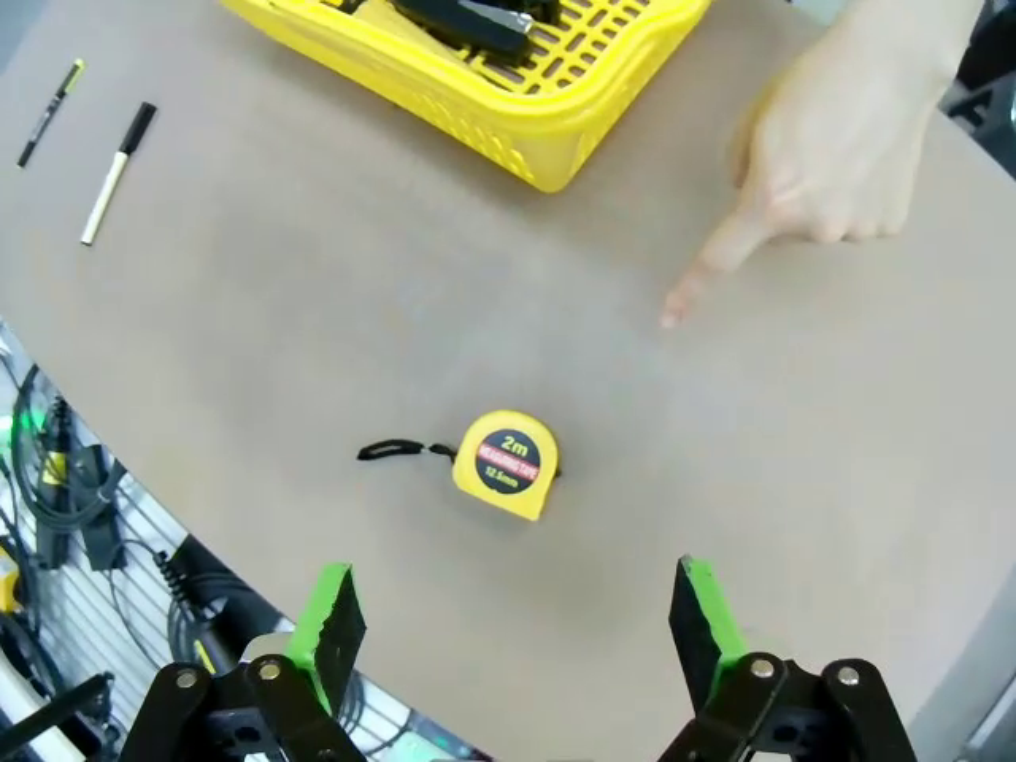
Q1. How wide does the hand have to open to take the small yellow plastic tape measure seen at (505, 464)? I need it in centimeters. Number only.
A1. 5.8

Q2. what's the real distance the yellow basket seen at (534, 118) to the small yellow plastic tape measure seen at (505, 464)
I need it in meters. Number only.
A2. 0.215

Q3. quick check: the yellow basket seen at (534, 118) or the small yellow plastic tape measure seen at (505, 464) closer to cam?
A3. yellow basket

